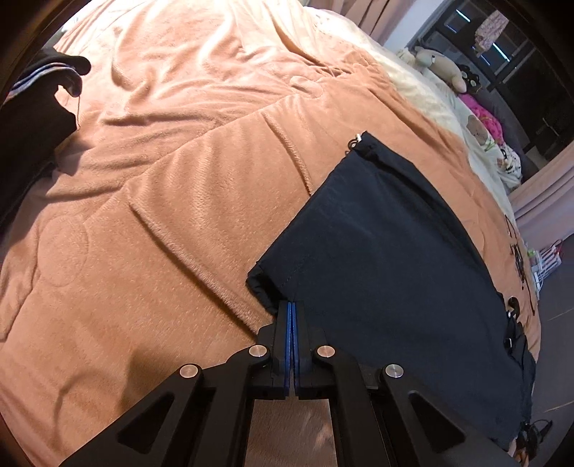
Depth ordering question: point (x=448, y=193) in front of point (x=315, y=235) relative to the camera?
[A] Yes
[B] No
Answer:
[B] No
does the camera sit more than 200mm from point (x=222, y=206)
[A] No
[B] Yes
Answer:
[A] No
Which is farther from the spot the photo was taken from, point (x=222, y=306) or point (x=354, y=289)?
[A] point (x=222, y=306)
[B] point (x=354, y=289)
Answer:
[B] point (x=354, y=289)
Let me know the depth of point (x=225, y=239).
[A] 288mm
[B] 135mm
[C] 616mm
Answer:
[B] 135mm
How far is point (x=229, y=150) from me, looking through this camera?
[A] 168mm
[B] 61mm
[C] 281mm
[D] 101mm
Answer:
[A] 168mm
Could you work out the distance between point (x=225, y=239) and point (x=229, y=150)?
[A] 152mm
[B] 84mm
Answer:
[B] 84mm
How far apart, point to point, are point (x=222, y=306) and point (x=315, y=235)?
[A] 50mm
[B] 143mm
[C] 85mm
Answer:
[C] 85mm
